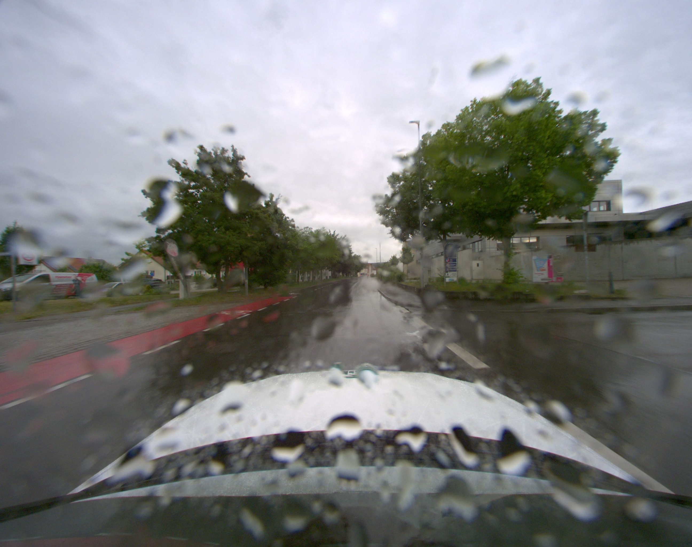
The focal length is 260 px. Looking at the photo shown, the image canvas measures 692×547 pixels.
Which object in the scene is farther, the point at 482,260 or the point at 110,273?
the point at 110,273

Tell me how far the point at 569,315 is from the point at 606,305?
152cm

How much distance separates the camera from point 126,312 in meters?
11.1

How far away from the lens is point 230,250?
13.8 metres

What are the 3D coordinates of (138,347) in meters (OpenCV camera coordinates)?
(-4.52, 1.59, 5.52)

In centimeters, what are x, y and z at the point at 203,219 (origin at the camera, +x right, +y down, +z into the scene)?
(-814, -286, 1433)

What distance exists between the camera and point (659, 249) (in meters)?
14.4

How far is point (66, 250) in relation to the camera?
11.5 metres

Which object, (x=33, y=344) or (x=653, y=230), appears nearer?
(x=33, y=344)

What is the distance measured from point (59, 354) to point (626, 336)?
11.1 metres

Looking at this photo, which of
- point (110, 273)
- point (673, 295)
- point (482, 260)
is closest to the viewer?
point (673, 295)

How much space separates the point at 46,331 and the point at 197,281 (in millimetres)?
56135

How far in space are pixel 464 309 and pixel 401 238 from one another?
375 inches

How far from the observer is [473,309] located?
31.3 ft

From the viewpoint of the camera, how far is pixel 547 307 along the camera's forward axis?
336 inches

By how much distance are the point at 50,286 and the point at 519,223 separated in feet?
94.5

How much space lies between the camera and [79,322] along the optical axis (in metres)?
8.90

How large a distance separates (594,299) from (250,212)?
17.2m

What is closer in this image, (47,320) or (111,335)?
(111,335)

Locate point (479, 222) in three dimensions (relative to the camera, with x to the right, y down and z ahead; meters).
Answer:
(7.11, -2.68, 14.35)

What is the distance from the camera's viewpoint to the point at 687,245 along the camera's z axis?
45.4ft

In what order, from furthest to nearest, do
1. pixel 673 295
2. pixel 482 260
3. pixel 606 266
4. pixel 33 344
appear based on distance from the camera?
pixel 482 260 > pixel 606 266 > pixel 673 295 > pixel 33 344

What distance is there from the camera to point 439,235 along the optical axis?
17.5 metres
